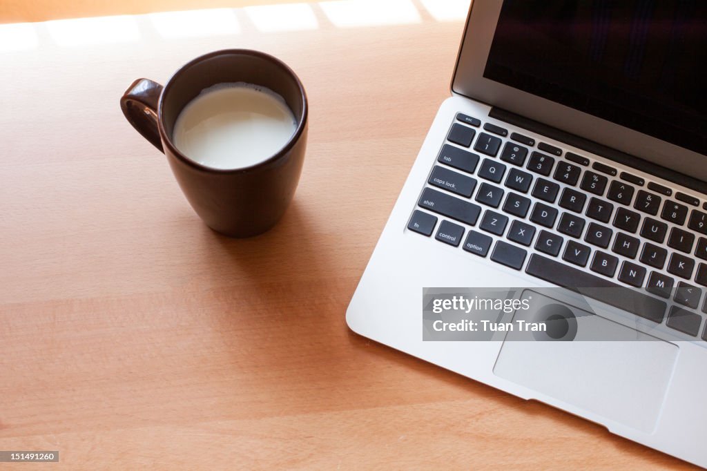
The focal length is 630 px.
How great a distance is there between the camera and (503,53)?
0.55m

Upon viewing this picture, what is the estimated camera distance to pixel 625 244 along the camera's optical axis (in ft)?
1.76

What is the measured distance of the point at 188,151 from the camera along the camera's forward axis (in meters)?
0.48

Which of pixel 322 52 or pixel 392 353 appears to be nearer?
pixel 392 353

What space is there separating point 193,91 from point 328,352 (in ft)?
0.77

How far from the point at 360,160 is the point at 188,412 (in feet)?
0.88

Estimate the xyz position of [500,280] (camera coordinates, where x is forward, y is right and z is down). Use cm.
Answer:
(53, 12, 4)

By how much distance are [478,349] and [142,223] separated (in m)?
0.31

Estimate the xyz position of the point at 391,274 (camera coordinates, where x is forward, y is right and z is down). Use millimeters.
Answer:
(533, 32, 33)

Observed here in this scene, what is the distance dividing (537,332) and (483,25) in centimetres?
26

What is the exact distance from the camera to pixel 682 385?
51 cm

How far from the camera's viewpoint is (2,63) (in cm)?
62

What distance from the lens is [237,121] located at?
1.64 feet

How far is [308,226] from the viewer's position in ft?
1.86

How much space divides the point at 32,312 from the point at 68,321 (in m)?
0.03

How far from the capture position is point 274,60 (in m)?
0.48

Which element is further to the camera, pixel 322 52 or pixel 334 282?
pixel 322 52

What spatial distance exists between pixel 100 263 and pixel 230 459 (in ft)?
0.67

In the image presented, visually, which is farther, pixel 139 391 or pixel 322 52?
pixel 322 52

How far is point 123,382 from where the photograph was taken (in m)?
0.51

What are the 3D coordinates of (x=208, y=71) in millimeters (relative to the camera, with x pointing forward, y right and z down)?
(486, -112, -127)
